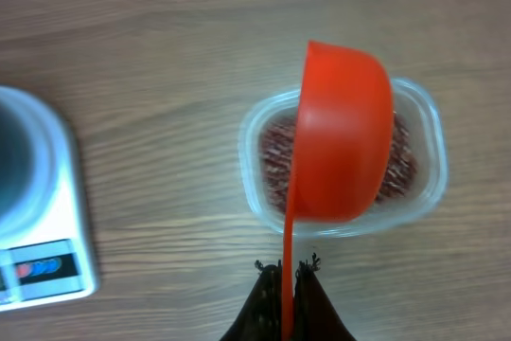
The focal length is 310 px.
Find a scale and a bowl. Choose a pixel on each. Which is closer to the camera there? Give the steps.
Scale: pixel (44, 254), depth ≈ 29.8 cm
Bowl: pixel (402, 209), depth ≈ 24.9 cm
Depths: 24.9 < 29.8
Answer: bowl
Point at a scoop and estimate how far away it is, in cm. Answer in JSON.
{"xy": [343, 136], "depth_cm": 9.4}
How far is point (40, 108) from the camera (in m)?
0.296
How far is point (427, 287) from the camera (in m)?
0.309
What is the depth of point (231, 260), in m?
0.314
